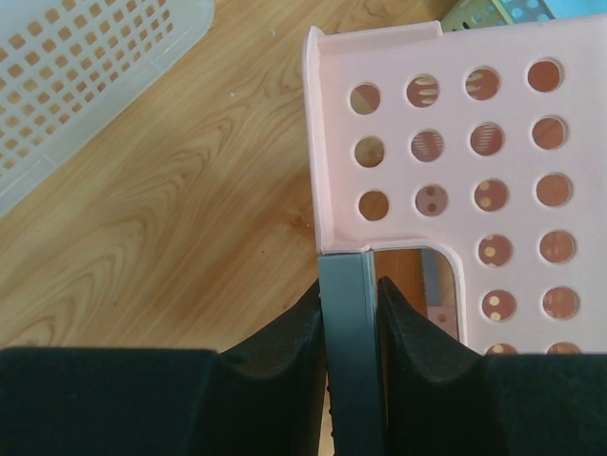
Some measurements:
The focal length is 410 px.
end effector to the white basket at <54, 59> axial (cm)	13
side shift to align with the white basket at <54, 59> (cm; count right as positive)	-17
